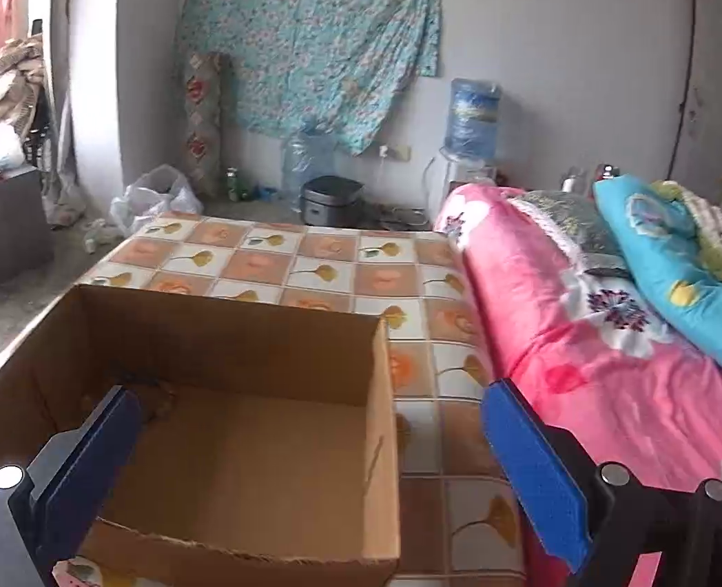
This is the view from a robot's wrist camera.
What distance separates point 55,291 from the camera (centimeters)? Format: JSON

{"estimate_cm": 124.7}

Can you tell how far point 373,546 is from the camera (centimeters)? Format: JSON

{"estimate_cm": 25.3}

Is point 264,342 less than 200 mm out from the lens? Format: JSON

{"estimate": false}

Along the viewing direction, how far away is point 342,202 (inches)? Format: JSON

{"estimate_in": 71.8}

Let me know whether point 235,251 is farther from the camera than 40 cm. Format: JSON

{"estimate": true}

